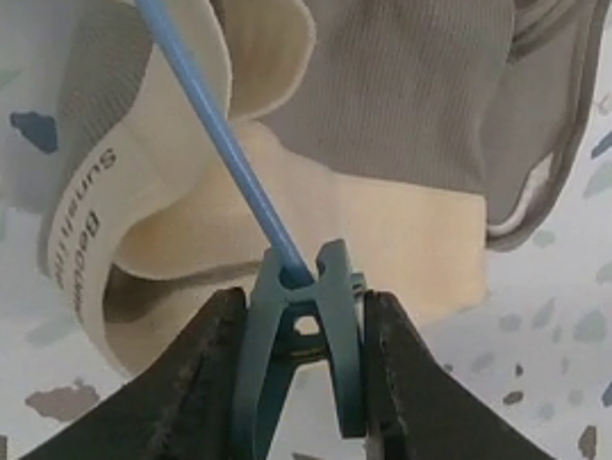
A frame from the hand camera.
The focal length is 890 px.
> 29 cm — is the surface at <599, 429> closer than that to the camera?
No.
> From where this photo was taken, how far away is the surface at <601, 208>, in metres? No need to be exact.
Around 0.35 m.
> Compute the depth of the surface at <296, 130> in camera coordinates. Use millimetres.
Around 266 mm.
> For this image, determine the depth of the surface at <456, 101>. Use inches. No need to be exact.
Around 11 in.
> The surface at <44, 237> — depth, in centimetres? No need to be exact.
Around 25 cm.
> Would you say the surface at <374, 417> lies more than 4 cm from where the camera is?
Yes.
